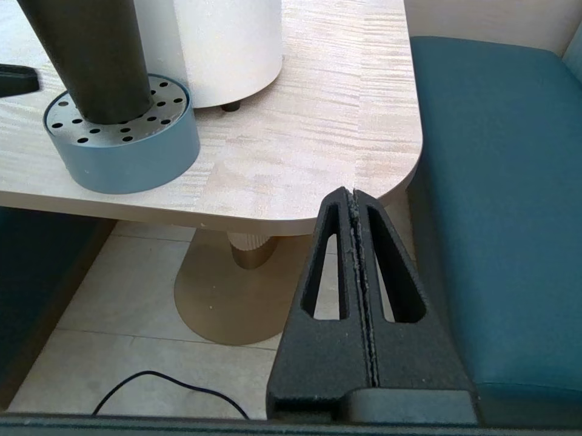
How far does the cup near 88,54 lie from the point of view of this shot? [centimeters] -> 28.6 cm
Which sits further from the lens, the spot at 29,134 or the teal bench near 543,212? -> The teal bench near 543,212
At what distance from the camera does the spot at 489,182 appear? [centimeters] -> 79.2 cm
For this image, determine the depth of the spot at 567,126. [centimeters] -> 92.8 cm
How much greater is the camera distance to the spot at 579,262 than to the spot at 68,195? [centimeters] -> 30.7 cm
